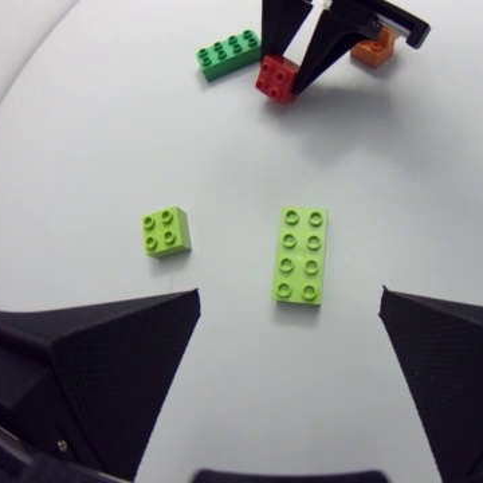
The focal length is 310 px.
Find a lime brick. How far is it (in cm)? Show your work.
Location: (299, 256)
Opposite edges: (295, 302), (305, 208)
Apparent size = √((305 - 295)² + (302 - 208)²) = 95 px
Real size ≈ 6.2 cm
Distance = focal length × real size / apparent size = 310 × 6.2 / 95 = 20.2 cm
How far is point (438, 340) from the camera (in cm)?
7.1
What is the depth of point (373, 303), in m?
0.199
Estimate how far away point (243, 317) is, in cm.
20.7
